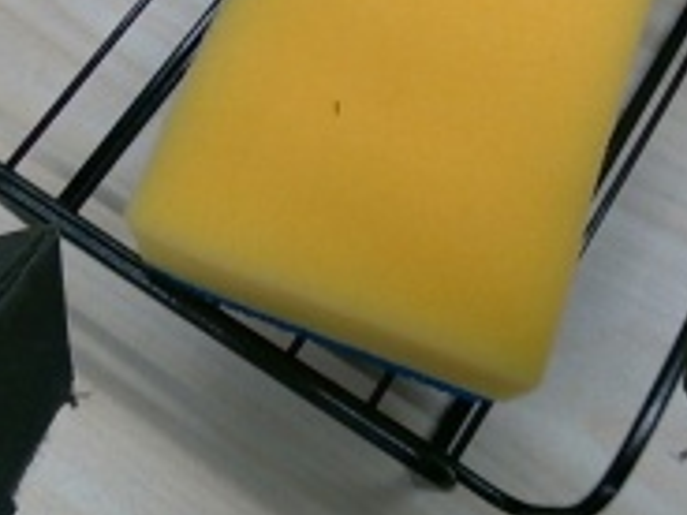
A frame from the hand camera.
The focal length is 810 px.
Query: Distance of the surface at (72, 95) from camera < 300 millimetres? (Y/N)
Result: Y
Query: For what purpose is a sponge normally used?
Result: Cleaning and wiping surfaces or dishes.
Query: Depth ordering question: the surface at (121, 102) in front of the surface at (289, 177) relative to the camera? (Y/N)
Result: N
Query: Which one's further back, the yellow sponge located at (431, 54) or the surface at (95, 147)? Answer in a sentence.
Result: Of the yellow sponge located at (431, 54) and the surface at (95, 147), the more distant from the viewpoint is the surface at (95, 147).
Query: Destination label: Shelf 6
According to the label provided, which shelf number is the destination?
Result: The destination is shelf 6.
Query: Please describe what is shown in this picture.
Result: A yellow sponge rests on a black wire rack above a pale surface with a wood-like grain, with a dark object visible at the left edge.
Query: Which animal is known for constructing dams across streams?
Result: The beaver is known for constructing dams across streams.
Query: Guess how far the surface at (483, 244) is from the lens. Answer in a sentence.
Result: The surface at (483, 244) is at a depth of 133 millimetres.
